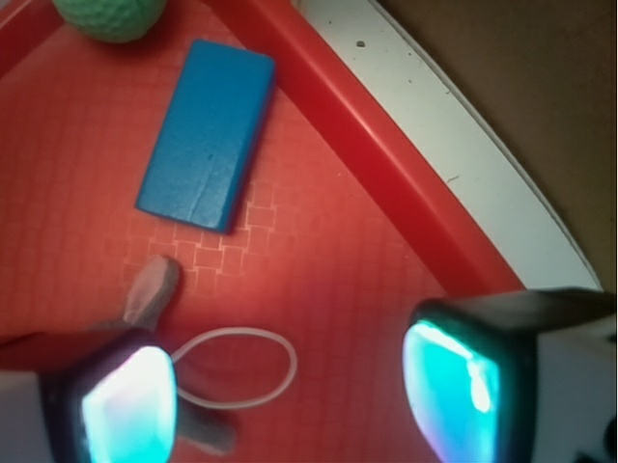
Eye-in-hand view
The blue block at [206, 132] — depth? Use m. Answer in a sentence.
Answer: The blue block at [206, 132] is at a depth of 0.101 meters.
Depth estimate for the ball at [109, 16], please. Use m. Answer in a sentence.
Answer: Relative to the camera, the ball at [109, 16] sits at a depth of 0.091 meters.
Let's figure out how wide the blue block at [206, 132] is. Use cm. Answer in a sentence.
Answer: The real width of the blue block at [206, 132] is roughly 3.0 centimeters.
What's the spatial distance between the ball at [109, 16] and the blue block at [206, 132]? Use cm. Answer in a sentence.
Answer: The direct distance between the ball at [109, 16] and the blue block at [206, 132] works out to 4.6 centimeters.
